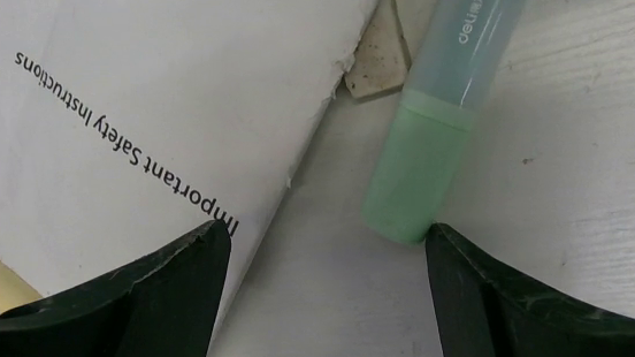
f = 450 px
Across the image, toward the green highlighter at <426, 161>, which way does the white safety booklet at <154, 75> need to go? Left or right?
right
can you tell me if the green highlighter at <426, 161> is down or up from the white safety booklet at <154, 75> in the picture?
down
